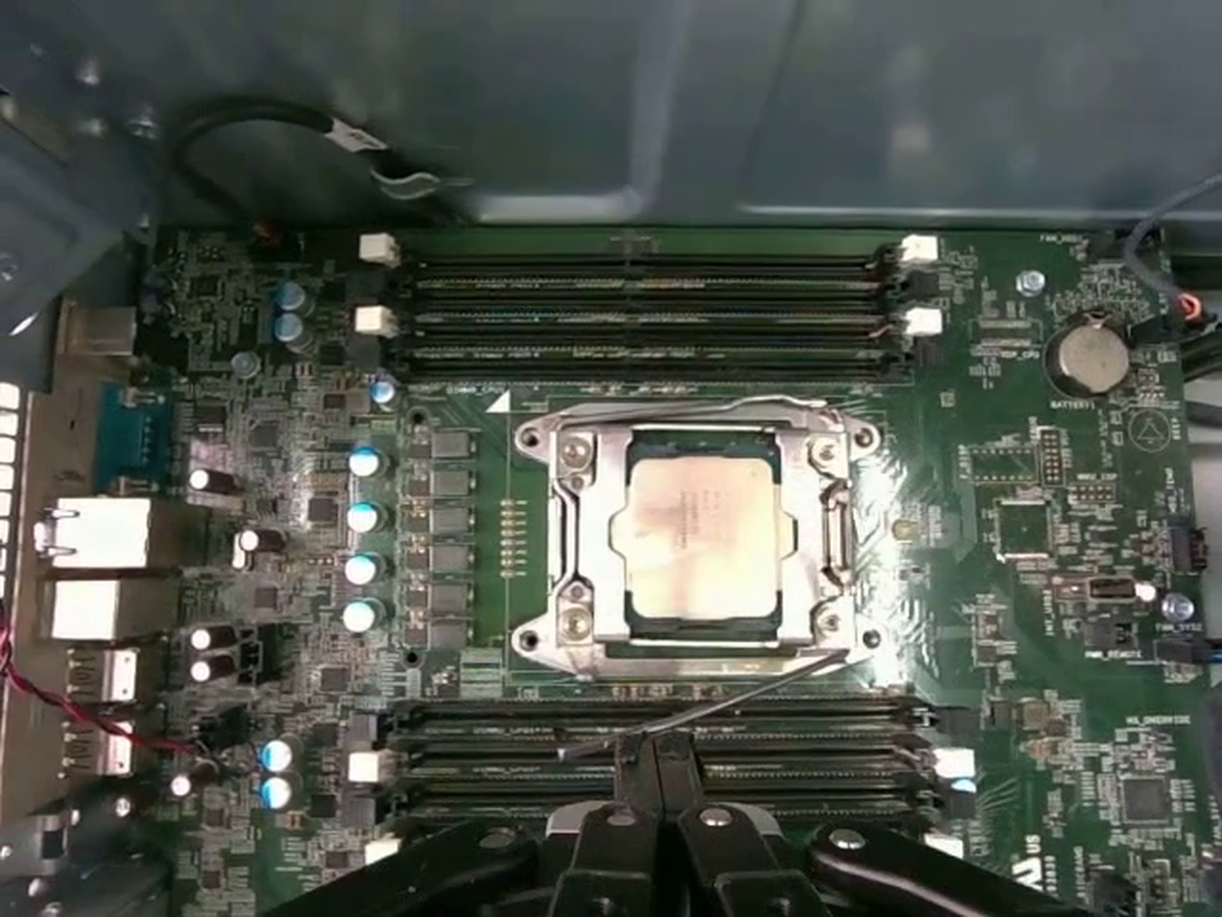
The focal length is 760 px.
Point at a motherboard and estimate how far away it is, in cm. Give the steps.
Pixel: (541, 488)
Endpoints: (184, 571), (1200, 571)
Span in the image = 1200 - 184 = 1016 px
True span: about 28.2 cm
Distance = focal length * true span / span in the image = 760 * 28.2 / 1016 = 21.1 cm
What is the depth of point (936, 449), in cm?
21.5
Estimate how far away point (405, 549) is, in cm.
20.9
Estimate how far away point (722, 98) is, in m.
0.16
